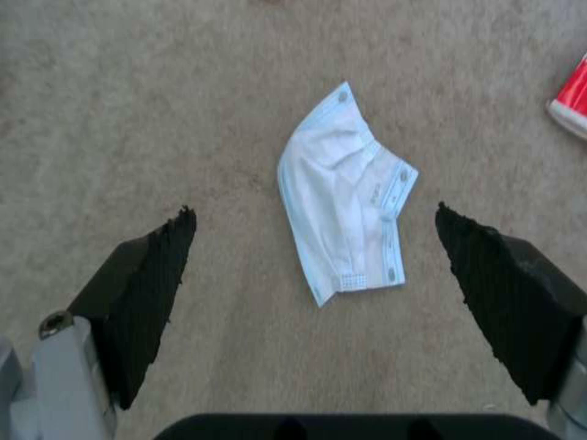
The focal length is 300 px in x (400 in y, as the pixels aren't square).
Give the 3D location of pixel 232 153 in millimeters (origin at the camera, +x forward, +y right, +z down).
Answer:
(230, -49, -37)

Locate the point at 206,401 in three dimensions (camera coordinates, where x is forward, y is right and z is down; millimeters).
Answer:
(197, -60, 93)

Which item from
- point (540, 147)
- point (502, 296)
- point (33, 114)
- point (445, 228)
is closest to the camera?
point (502, 296)

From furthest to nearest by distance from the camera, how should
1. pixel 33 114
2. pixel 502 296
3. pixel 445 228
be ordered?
pixel 33 114
pixel 445 228
pixel 502 296

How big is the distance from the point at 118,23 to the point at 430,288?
293 millimetres

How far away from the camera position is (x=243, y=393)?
201mm

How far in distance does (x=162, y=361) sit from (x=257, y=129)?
14.4cm

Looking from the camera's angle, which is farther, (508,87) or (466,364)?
(508,87)

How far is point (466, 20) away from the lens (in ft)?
0.91

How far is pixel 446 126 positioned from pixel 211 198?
20.1 cm

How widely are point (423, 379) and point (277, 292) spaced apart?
11.6 centimetres

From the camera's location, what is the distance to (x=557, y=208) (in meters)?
0.25

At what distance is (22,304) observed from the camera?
7.70 inches

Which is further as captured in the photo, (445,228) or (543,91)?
(543,91)

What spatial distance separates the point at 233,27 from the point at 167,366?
0.20m

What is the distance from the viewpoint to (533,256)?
8.6 centimetres

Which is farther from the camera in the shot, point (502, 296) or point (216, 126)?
point (216, 126)

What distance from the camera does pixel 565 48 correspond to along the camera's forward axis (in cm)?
28.2

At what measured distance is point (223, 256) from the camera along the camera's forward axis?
215 mm

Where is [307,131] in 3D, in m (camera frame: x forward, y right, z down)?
(0.225, 0.009, -0.048)

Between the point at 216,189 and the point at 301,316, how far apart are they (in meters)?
0.10

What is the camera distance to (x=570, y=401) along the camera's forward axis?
70 millimetres

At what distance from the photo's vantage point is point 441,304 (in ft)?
0.74
